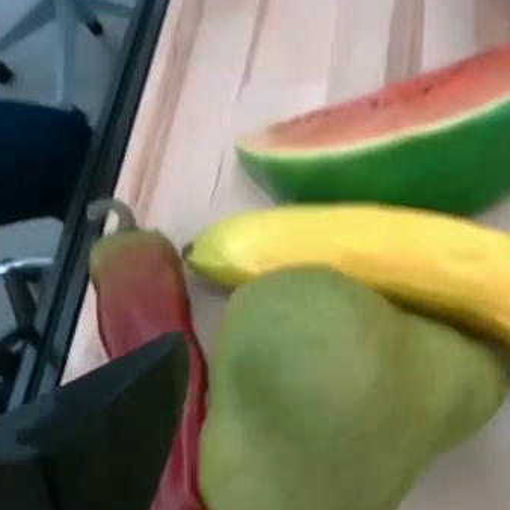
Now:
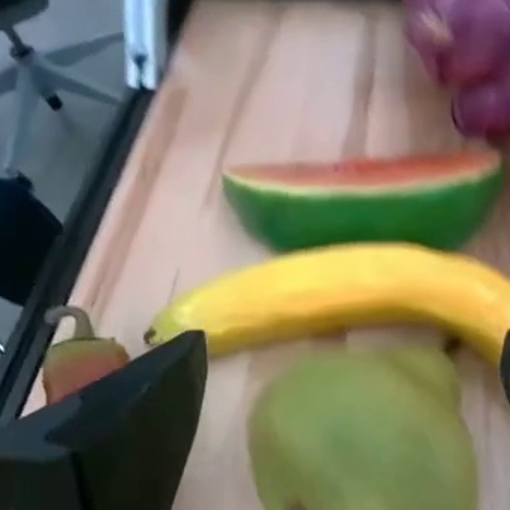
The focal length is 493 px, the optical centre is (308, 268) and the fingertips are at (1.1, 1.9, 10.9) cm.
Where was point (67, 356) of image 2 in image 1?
[114, 249]
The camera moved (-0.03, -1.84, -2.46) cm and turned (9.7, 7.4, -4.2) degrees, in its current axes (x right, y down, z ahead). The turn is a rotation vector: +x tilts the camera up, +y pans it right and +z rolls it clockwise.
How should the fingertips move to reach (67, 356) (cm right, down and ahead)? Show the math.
Match in image 1: (114, 249)
Lens distortion: small
Corrected for the turn = (114, 249) rotated by (-9.7, -7.4, 4.2) degrees = (34, 317)
Parallax in y = 317 - 356 = -39 px
Pixels from centre = 317 - 268 = 49 px
Depth = (focal length * move down - pixels from centre * move ahead) / parallax = (493 * (-1.84) - 49 * (-2.46)) / (-39) = (-907.12 - (-120.54)) / (-39) = -786.58 / (-39) = 20.2 cm
Right of the camera: about -10.0 cm
Down from the camera: about 3.7 cm
From the fingertips = (right, down, depth) - fingertips = (-10.0, 3.7, 20.2) - (1.1, 1.9, 10.9) = (-11.1, 1.8, 9.3) cm
Between the fingers? no
